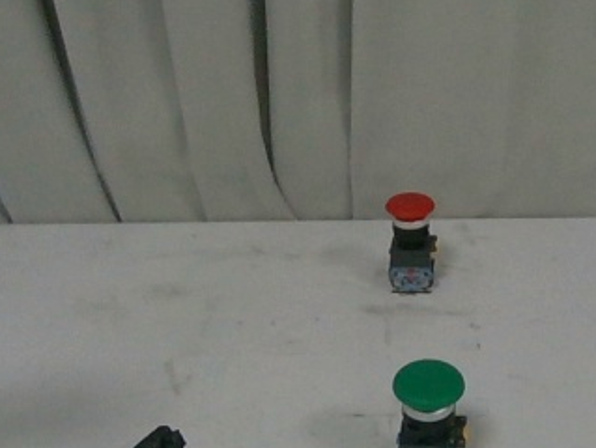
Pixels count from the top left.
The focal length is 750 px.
The nearer to the camera, of the green button at [426, 432] and the red button at [411, 238], is the green button.
Looking through the camera, the point at [169, 96] is about 66 centimeters away.
The range from the camera to the point at [75, 109] is 69 centimeters.
Seen from the camera, the point at [406, 120] lies at a depth of 64 centimeters.
In this image, the depth of the point at [120, 256] is roughly 69 centimeters.
